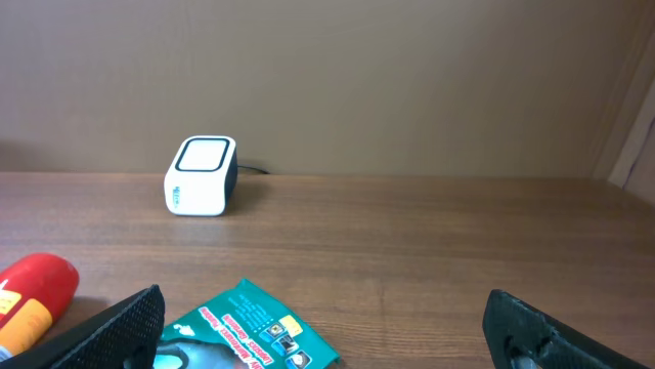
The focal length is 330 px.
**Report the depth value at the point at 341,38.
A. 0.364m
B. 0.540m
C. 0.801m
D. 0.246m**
B

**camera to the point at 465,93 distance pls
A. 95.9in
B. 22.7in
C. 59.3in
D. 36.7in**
B

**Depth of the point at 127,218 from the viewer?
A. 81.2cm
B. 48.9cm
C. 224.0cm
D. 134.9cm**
B

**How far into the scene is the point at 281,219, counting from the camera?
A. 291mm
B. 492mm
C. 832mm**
B

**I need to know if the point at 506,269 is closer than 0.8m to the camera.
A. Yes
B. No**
A

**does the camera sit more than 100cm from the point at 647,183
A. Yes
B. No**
B

